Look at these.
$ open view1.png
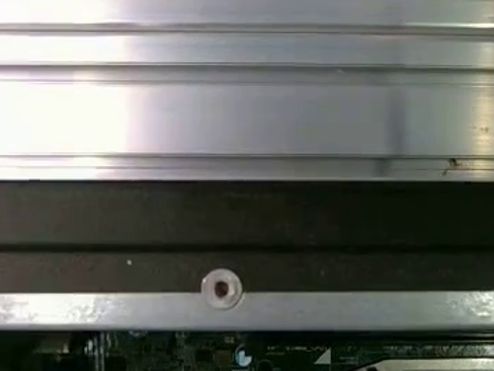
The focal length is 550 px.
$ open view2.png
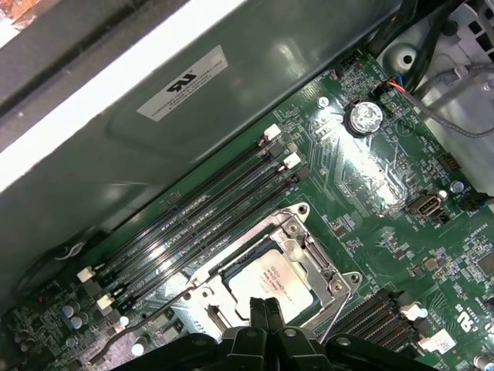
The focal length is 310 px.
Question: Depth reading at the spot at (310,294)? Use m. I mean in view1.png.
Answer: 0.067

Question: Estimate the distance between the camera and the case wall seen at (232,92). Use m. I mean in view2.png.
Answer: 0.126

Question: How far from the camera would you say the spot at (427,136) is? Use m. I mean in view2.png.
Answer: 0.195

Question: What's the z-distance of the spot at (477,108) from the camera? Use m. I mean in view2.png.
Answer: 0.208

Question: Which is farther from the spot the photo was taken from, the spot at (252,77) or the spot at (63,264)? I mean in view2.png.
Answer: spot at (63,264)

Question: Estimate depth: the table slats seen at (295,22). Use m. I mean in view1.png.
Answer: 0.237

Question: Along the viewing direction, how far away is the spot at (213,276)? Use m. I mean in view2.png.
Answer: 0.194

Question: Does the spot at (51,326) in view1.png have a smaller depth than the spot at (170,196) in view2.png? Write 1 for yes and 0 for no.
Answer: 1

